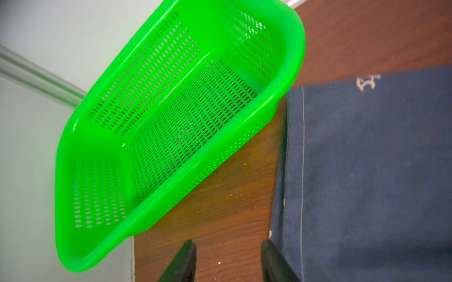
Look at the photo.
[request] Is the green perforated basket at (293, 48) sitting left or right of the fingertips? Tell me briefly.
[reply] The green perforated basket at (293, 48)? right.
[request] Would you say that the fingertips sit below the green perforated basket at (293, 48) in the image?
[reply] Yes.
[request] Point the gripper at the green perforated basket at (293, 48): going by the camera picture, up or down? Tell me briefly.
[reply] Camera frame says up.
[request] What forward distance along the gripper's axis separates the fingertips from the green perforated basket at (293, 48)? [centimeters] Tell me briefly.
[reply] About 9cm along the axis.
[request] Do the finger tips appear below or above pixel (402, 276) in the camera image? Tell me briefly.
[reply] The finger tips appear above pixel (402, 276) in the camera image.
